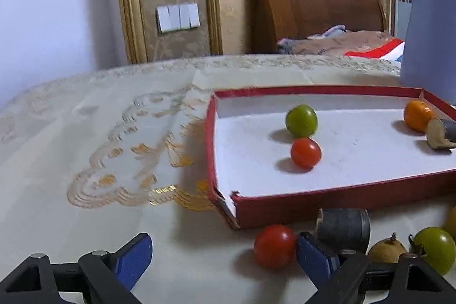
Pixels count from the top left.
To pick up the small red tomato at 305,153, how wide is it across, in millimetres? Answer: Just about 29 mm.
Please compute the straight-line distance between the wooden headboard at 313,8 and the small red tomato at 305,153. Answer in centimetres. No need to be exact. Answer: Looks like 145 cm.
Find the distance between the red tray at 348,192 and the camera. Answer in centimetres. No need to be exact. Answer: 17 cm.
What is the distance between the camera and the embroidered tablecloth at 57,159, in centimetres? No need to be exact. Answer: 29 cm, roughly.
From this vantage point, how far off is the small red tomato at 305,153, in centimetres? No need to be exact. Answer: It's 23 cm away.
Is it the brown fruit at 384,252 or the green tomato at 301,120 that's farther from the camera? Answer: I think the green tomato.
